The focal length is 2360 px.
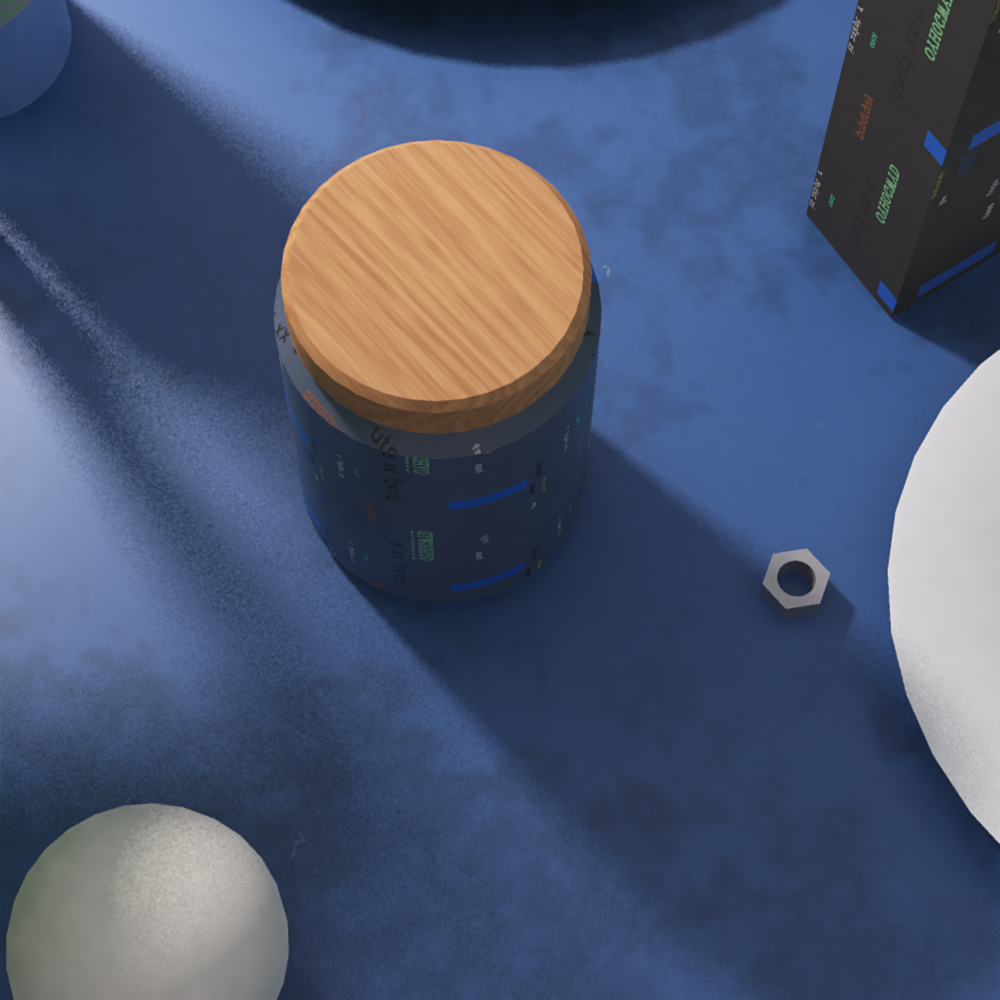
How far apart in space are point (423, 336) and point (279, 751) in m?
0.138

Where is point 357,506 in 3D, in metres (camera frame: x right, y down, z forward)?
(-0.035, 0.002, 0.583)

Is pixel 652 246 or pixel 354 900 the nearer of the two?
pixel 354 900

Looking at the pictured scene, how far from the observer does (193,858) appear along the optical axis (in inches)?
21.37

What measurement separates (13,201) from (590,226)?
0.167m

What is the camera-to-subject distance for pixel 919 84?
0.582m

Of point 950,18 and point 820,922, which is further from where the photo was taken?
point 820,922

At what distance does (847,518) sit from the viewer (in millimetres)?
645

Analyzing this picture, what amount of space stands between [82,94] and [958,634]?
30.0cm

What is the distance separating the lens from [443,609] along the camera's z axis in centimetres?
63.3

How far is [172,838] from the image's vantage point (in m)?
0.546

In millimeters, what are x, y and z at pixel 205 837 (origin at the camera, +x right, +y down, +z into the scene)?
(-69, 79, 551)

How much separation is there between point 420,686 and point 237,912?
0.102 metres

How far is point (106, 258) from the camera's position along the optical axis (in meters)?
0.676

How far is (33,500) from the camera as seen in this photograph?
0.645m

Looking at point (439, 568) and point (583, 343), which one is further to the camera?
point (439, 568)

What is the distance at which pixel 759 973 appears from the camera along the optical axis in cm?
59.4
